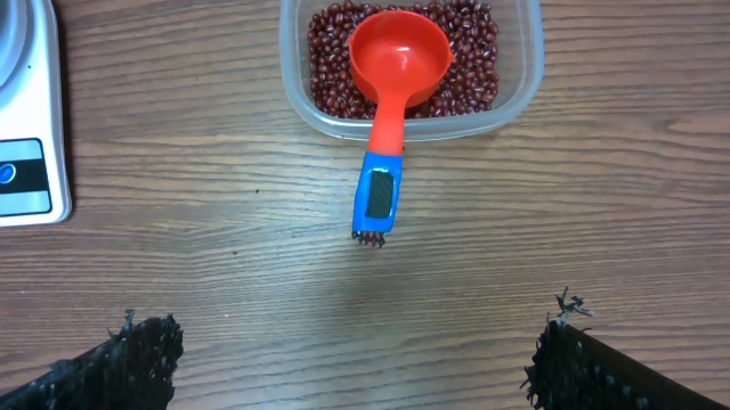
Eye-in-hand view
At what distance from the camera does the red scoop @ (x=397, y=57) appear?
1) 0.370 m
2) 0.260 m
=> 2) 0.260 m
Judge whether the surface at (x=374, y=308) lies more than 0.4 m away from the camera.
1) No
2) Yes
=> 1) No
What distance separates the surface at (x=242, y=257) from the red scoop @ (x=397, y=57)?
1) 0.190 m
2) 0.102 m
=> 1) 0.190 m
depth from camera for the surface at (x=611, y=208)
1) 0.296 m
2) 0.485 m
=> 1) 0.296 m
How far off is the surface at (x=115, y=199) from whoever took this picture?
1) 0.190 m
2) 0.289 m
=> 2) 0.289 m
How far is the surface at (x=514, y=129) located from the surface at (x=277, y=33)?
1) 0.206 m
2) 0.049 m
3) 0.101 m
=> 1) 0.206 m
